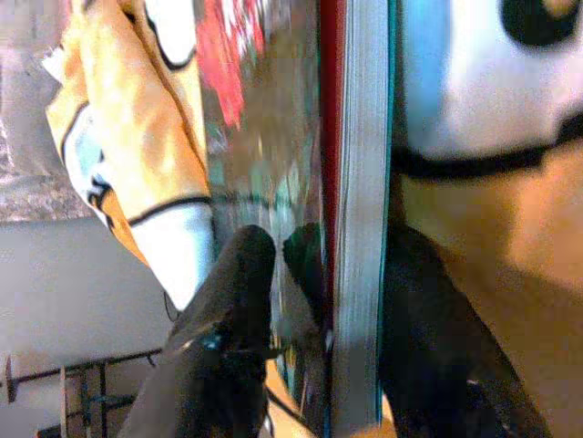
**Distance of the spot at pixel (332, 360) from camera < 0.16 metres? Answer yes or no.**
Yes.

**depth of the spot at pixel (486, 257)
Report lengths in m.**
Approx. 0.079 metres.

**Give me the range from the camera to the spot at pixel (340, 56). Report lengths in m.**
Approx. 0.069 metres.

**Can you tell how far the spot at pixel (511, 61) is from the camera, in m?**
Approx. 0.067 metres.

